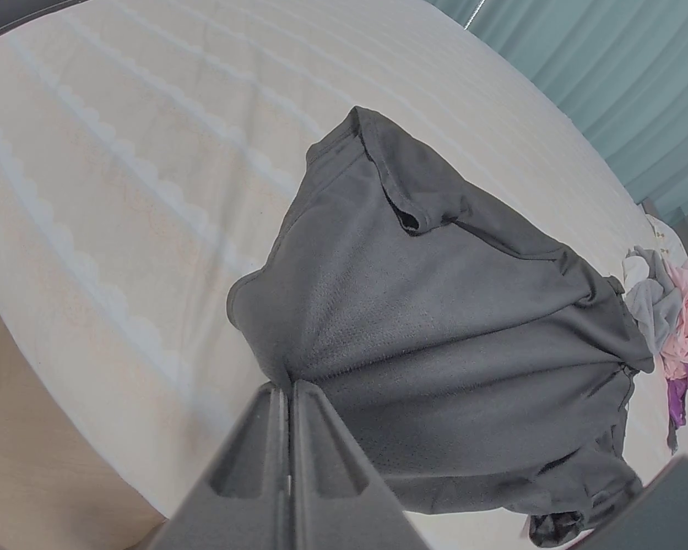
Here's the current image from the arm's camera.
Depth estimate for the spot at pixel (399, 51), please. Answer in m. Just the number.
0.428
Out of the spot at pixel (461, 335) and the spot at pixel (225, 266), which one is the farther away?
spot at pixel (461, 335)
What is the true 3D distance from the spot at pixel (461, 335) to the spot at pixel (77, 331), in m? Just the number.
0.245
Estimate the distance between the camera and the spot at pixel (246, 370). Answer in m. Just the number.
0.156
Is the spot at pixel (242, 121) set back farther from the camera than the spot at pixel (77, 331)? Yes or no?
yes
